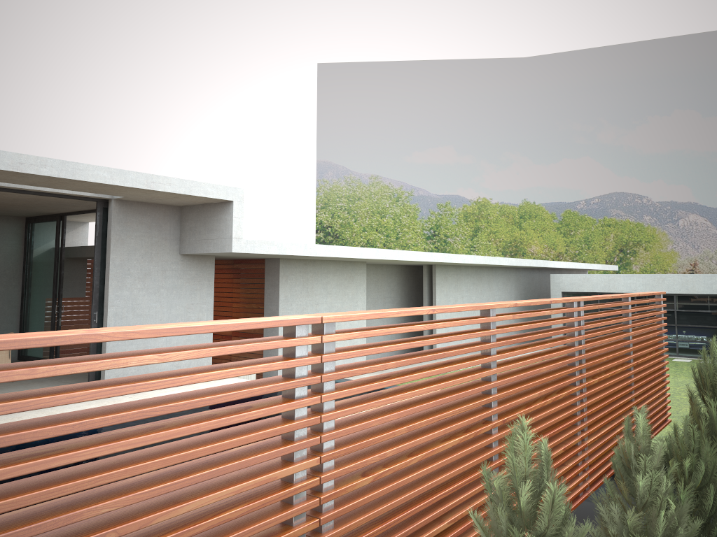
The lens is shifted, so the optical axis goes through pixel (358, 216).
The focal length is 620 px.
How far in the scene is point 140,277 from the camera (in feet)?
36.5

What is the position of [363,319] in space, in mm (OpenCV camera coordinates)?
(22, 492, 2965)

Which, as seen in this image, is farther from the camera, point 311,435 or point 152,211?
point 152,211

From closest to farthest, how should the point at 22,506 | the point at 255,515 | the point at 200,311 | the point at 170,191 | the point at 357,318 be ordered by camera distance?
the point at 22,506
the point at 255,515
the point at 357,318
the point at 170,191
the point at 200,311

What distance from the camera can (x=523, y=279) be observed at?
2515 cm

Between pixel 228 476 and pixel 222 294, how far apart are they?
1351cm

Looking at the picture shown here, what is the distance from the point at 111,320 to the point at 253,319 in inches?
359

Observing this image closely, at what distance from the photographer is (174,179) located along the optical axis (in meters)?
10.0

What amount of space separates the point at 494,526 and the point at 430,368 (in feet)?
3.41

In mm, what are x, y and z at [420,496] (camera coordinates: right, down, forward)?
(342, 1544, 3414)

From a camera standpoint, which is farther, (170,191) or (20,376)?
(170,191)

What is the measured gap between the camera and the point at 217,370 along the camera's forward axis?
2.27 metres

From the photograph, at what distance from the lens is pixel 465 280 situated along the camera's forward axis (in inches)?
831

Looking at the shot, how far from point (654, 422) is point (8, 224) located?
1338 cm

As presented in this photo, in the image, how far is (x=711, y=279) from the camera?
20204mm

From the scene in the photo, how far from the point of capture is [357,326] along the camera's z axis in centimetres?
1615

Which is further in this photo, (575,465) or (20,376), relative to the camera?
(575,465)

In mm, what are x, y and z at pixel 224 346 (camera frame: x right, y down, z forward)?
(-496, 481, 2289)

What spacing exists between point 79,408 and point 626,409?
7.35 m

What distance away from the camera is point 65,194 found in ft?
33.8

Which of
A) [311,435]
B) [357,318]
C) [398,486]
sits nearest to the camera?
[311,435]

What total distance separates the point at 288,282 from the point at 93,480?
12.4 m

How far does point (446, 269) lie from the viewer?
2010cm
